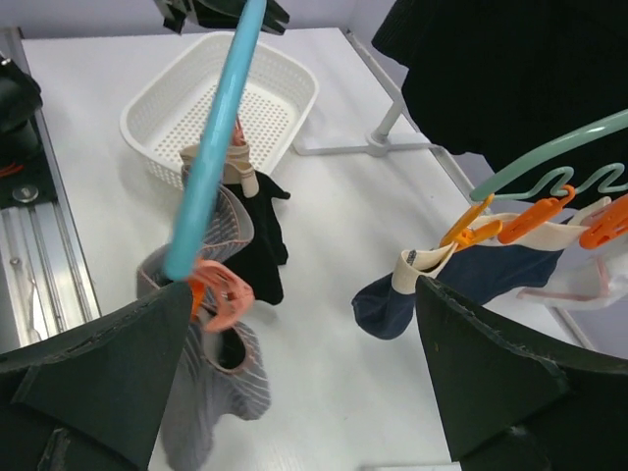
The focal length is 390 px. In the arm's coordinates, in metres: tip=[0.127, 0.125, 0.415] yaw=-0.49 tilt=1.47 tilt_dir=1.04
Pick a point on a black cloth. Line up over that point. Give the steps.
Black cloth: pixel (506, 76)
Where the gripper would land: (211, 429)
Offset right in the image: about 0.251 m
Offset up in the image: about 0.323 m
Image right, in the arm's axes = (cos(yaw), sin(yaw)) = (cos(-0.49), sin(-0.49)) = (0.882, -0.471)
Image up, in the arm's axes = (-sin(yaw), cos(yaw)) = (0.471, 0.882)
Move = offset right * image right + offset up * image up = 0.251 * (0.882, -0.471) + 0.323 * (0.471, 0.882) = (0.374, 0.167) m
New position = tip + move = (0.127, 0.125) + (0.374, 0.167) = (0.501, 0.292) m
Length of the move = sqrt(0.374^2 + 0.167^2) = 0.410 m
Already lined up (within 0.02 m)? 0.410 >= 0.02, so no
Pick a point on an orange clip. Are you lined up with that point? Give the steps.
Orange clip: pixel (609, 225)
Where the gripper would land: (211, 429)
Offset right in the image: about 0.314 m
Offset up in the image: about 0.138 m
Image right, in the arm's axes = (cos(yaw), sin(yaw)) = (cos(-0.49), sin(-0.49)) = (0.882, -0.471)
Image up, in the arm's axes = (-sin(yaw), cos(yaw)) = (0.471, 0.882)
Move = offset right * image right + offset up * image up = 0.314 * (0.882, -0.471) + 0.138 * (0.471, 0.882) = (0.342, -0.026) m
New position = tip + move = (0.127, 0.125) + (0.342, -0.026) = (0.469, 0.099) m
Length of the move = sqrt(0.342^2 + (-0.026)^2) = 0.343 m
Lined up (within 0.02 m)? 0.343 >= 0.02, so no
